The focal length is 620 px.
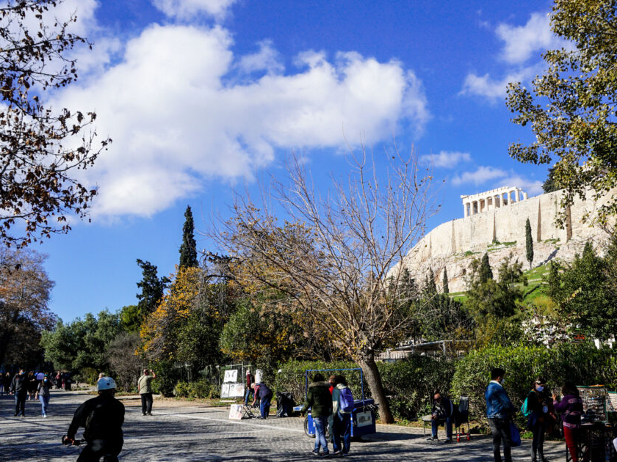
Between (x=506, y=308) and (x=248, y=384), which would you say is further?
(x=506, y=308)

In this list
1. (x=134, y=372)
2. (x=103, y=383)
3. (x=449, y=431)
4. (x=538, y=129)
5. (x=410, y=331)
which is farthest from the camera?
(x=134, y=372)

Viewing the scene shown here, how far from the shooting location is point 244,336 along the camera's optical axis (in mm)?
25918

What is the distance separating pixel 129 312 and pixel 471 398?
44.5 meters

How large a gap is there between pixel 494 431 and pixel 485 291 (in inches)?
2018

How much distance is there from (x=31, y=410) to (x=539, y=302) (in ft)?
215

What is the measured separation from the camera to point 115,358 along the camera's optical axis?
134 feet

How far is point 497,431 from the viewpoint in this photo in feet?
29.4

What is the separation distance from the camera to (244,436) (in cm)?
1418

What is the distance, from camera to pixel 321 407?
10.9m

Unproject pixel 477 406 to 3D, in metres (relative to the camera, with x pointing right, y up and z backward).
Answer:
(3.77, -3.92, -13.51)

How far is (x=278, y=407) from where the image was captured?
20.0 meters

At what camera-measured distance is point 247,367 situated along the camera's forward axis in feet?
86.8

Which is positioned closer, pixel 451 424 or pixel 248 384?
pixel 451 424

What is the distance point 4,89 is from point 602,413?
11031 millimetres

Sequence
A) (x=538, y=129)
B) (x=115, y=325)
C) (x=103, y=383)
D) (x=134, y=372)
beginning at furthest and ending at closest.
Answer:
(x=115, y=325), (x=134, y=372), (x=538, y=129), (x=103, y=383)

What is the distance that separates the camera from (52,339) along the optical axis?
175 feet

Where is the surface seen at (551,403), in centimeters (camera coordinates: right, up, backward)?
(430, -306, -1060)

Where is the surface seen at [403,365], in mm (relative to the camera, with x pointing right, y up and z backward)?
(2605, -3689, -16747)

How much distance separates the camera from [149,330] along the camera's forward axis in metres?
34.1

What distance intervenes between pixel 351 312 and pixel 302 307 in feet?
8.08

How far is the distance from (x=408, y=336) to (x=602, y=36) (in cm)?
1206

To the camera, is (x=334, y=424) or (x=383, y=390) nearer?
(x=334, y=424)
